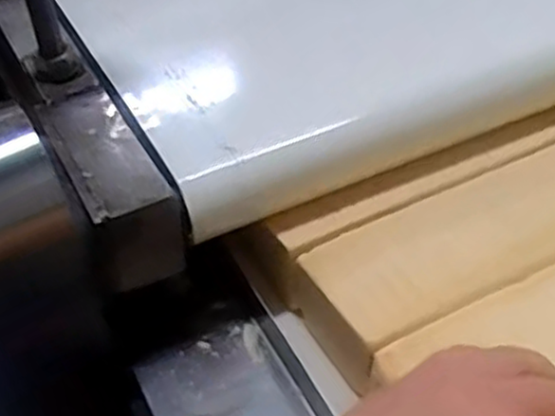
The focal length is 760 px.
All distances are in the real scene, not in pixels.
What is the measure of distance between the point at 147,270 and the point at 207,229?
41 mm

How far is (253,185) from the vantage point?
1.432ft

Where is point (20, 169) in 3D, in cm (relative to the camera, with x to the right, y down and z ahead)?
(-12.8, -1.9, 36.9)

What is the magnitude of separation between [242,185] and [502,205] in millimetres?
158

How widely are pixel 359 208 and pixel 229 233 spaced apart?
8.2cm

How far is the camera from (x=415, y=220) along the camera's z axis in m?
0.460

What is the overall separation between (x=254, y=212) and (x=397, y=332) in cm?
10.7

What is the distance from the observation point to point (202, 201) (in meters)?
0.423

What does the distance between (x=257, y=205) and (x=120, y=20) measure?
68.3cm

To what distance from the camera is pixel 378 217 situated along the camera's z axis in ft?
1.515

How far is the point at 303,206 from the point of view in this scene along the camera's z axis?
45.4 cm

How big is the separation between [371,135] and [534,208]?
10.6 centimetres

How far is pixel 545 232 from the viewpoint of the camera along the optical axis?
1.458ft

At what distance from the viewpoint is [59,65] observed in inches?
18.63

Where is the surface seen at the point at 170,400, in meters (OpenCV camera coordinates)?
(-0.062, 0.111, 0.430)

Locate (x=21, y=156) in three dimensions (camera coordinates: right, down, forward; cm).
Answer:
(-12.8, -2.6, 37.2)

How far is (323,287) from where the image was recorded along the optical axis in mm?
416

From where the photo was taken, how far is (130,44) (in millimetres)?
1092
